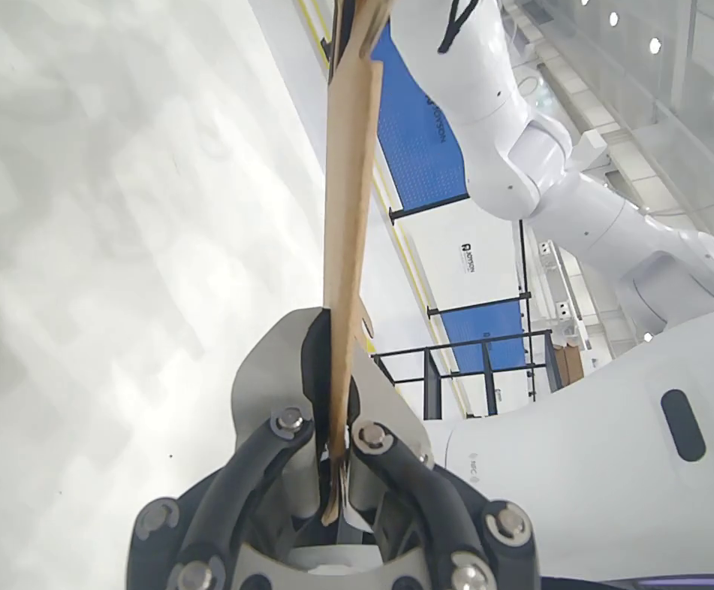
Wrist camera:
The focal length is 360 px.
Pixel (x=483, y=295) is how far from pixel (x=697, y=577) in feet?
Answer:
Approximately 13 ft
Pixel (x=324, y=11) is how far from pixel (x=199, y=408) in feet?
Answer:
Approximately 10 ft
Pixel (x=290, y=125) is how far from pixel (x=386, y=361) in feet?
Answer:
Approximately 7 ft
